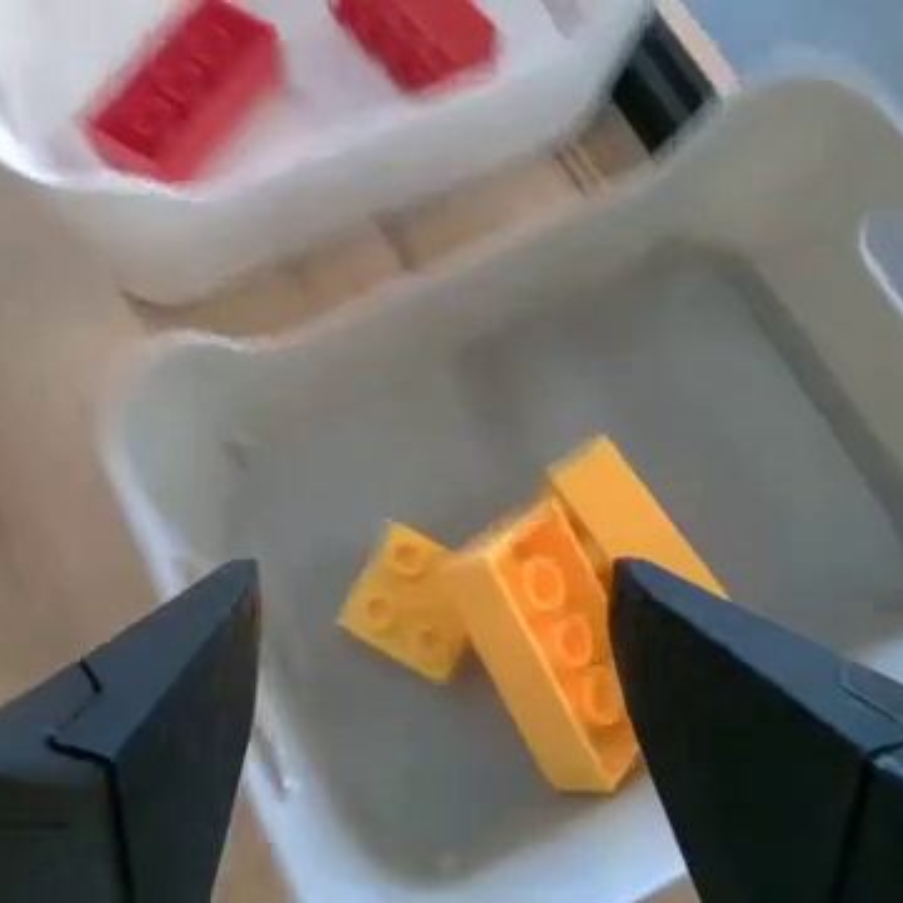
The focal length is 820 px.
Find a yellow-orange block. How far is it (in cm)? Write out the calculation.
Pixel: (520, 578)
Opposite edges: (495, 532), (618, 779)
Span in pixels = sqrt((618 - 495)^2 + (779 - 532)^2) = 276 px
True span ≈ 6.5 cm
Depth = focal length * true span / span in pixels = 820 * 6.5 / 276 = 19.3 cm
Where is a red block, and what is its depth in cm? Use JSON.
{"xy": [196, 79], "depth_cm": 25.7}
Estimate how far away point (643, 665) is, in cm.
9.4
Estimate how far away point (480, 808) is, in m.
0.22
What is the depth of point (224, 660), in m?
0.08
